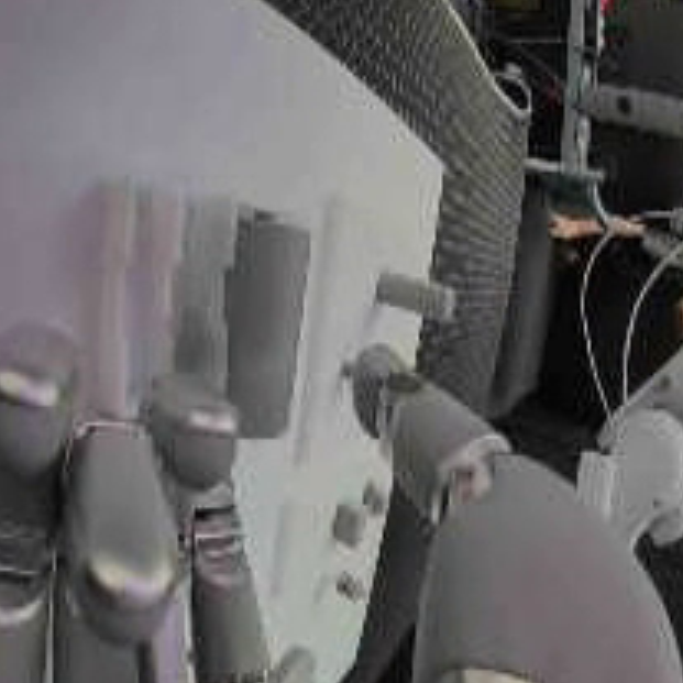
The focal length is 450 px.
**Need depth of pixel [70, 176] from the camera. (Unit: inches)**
4 inches

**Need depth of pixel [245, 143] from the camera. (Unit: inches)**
6 inches

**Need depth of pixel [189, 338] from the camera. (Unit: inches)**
6 inches

